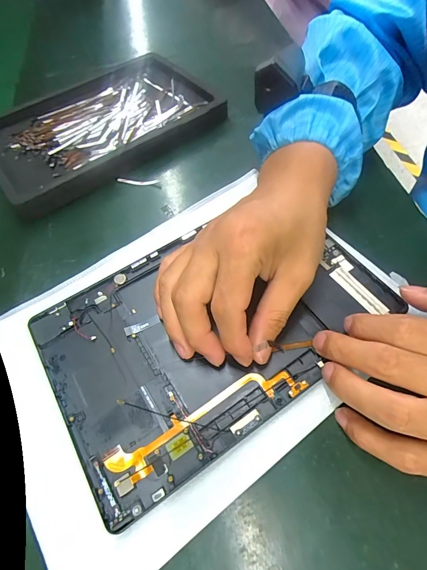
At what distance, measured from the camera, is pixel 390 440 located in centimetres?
16.9

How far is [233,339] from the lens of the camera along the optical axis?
19.3cm

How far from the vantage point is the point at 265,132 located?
25.5 centimetres

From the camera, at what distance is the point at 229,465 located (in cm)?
18.8

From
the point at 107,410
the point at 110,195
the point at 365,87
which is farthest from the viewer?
the point at 110,195

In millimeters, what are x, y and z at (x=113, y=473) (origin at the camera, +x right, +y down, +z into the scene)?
(-59, 111, 188)

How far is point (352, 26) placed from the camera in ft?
0.849

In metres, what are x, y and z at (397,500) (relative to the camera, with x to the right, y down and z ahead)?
(0.101, 0.119, 0.176)

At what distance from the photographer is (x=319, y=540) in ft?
0.557

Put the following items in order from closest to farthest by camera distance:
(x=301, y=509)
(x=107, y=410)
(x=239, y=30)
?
1. (x=301, y=509)
2. (x=107, y=410)
3. (x=239, y=30)

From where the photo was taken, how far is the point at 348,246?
0.863 feet

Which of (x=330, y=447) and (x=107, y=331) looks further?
(x=107, y=331)

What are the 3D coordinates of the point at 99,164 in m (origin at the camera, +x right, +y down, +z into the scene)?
(-0.108, -0.114, 0.302)

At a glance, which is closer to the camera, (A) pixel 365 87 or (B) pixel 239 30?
(A) pixel 365 87

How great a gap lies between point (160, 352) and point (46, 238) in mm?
154

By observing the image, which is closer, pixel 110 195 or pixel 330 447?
pixel 330 447

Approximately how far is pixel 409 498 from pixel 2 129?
1.553 feet

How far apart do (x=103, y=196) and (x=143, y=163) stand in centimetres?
5.3

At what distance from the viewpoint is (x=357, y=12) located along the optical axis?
26.8 centimetres

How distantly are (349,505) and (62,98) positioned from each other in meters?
0.461

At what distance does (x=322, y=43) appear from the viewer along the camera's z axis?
0.265m

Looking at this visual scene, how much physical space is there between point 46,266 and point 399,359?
0.876 ft

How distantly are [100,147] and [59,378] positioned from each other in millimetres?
233
